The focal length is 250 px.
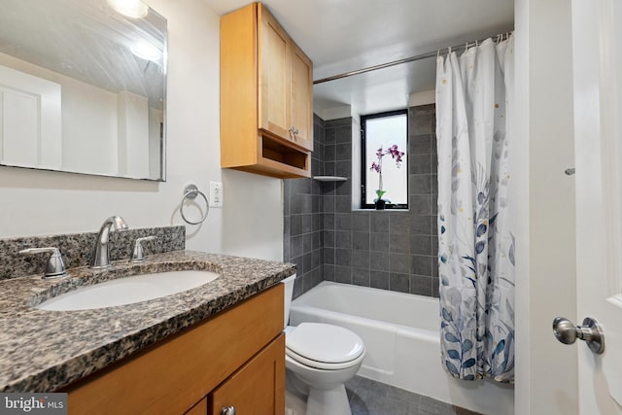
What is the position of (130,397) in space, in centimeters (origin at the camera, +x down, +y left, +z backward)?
(29, 28, -38)

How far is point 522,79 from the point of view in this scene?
1.02 metres

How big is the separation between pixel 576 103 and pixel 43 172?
1358mm

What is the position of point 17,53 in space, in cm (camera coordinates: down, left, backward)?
(-43, 82, -68)

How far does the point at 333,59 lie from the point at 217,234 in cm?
139

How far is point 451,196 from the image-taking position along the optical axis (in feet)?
4.78

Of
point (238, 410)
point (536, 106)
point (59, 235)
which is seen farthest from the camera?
point (536, 106)

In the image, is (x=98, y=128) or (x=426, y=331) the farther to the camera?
(x=426, y=331)

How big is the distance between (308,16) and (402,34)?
1.85 ft

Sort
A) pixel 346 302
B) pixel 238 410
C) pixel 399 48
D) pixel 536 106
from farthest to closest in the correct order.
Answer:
1. pixel 346 302
2. pixel 399 48
3. pixel 536 106
4. pixel 238 410

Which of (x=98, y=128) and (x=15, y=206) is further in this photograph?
(x=98, y=128)

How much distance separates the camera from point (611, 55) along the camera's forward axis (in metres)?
0.40

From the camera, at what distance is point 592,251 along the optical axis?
446 millimetres

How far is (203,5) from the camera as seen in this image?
121 cm

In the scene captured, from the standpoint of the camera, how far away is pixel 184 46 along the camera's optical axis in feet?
3.67

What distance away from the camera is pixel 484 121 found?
1.38 meters

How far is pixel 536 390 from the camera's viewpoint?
37.5 inches

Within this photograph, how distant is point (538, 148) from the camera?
0.95 m

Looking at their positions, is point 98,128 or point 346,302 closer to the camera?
point 98,128

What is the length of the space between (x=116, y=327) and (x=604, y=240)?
32.2 inches

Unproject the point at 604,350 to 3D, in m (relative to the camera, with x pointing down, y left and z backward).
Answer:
(0.24, -0.50, -0.41)

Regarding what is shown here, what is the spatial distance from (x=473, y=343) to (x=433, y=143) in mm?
1533

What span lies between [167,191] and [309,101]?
105 centimetres
